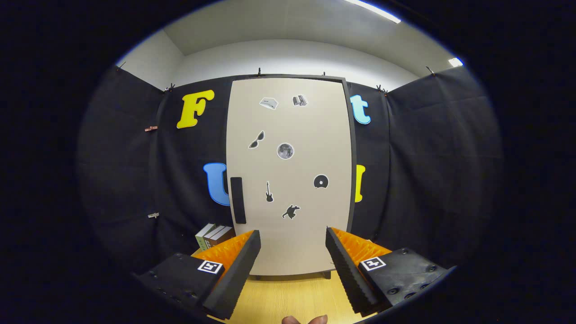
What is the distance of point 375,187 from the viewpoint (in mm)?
1166

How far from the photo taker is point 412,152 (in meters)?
0.870

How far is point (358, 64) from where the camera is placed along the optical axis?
1.021 metres

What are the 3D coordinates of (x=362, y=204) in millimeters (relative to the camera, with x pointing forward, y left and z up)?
(1169, -626, -378)

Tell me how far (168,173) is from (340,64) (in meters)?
1.731

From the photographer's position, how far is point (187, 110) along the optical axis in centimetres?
70.6

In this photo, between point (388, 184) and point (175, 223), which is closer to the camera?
point (175, 223)

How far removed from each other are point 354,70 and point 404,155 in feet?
3.327

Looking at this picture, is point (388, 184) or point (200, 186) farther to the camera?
point (388, 184)

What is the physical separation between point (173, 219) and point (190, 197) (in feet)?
0.817

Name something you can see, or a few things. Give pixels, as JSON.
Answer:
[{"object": "black vertical handle", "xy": [237, 200]}, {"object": "tall beige cabinet", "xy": [290, 175]}]

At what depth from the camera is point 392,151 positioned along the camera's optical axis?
1121mm

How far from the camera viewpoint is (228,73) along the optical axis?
0.841m

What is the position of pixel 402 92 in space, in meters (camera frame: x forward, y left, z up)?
(0.826, -0.946, 0.740)

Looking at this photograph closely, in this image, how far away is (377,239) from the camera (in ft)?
4.016

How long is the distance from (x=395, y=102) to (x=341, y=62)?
665mm

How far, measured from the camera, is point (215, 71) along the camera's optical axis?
2.691ft

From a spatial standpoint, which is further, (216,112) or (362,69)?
(362,69)
